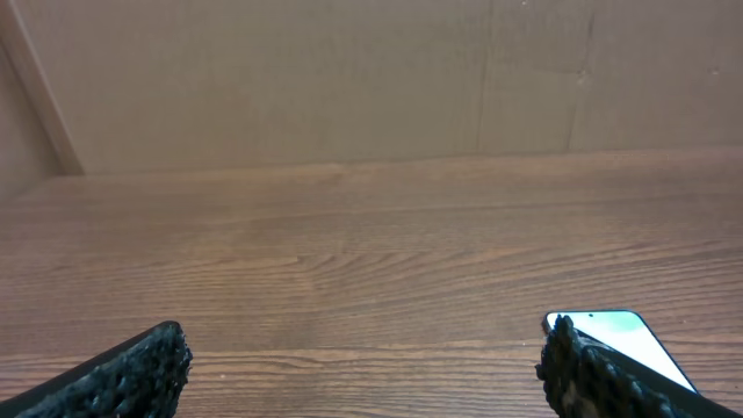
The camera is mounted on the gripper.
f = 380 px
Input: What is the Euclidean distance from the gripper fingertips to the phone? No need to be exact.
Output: 0.28 m
